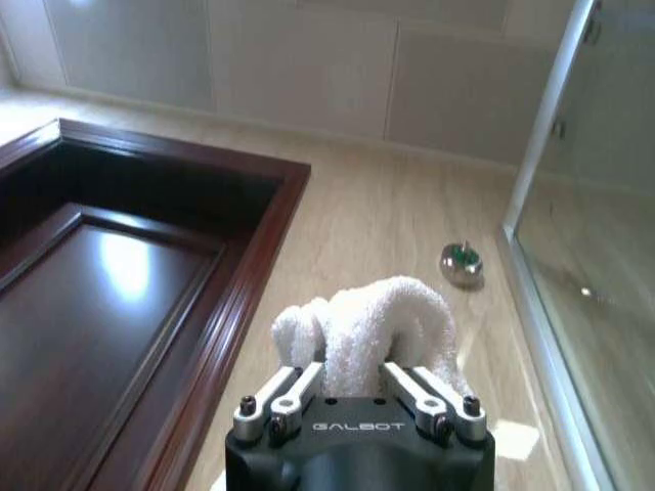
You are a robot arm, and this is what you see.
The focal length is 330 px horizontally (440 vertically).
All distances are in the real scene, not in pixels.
dist point (537, 280) to point (612, 56)?

Roughly 33.0 cm in a straight line.

Tell me if point (35, 456) is farther away than point (537, 280).

No

I need the actual distance from point (215, 240) to point (521, 238), not the on-screen one.

I get 77.7 cm.

Tell me the distance from the camera to point (521, 238).

76.1 cm or so.

distance camera point (187, 113)

Depth: 123.1 cm.

How far is point (612, 56) from where the picture was taken?

About 61.0 cm from the camera.

Is point (76, 376) less than 90 cm from the camera?

Yes

